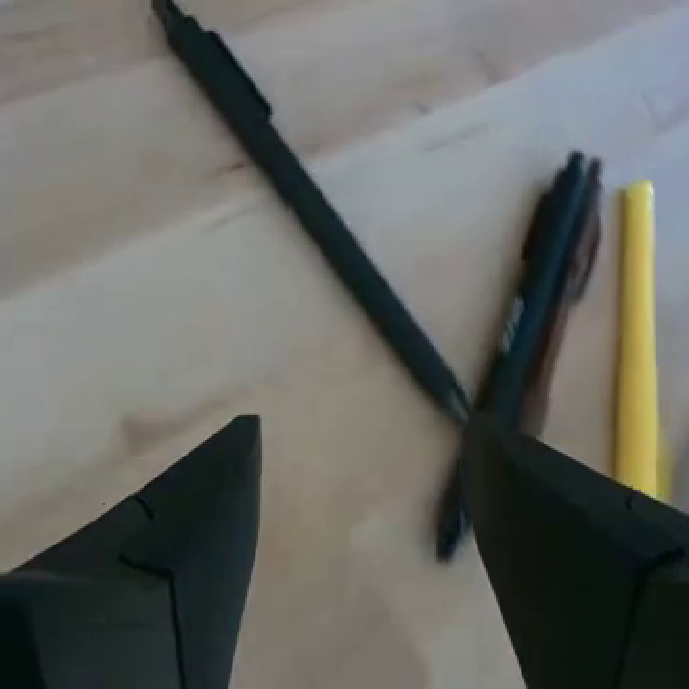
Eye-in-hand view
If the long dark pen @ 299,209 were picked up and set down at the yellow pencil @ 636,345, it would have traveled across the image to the right.
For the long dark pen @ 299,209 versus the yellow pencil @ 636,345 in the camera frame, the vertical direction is up.
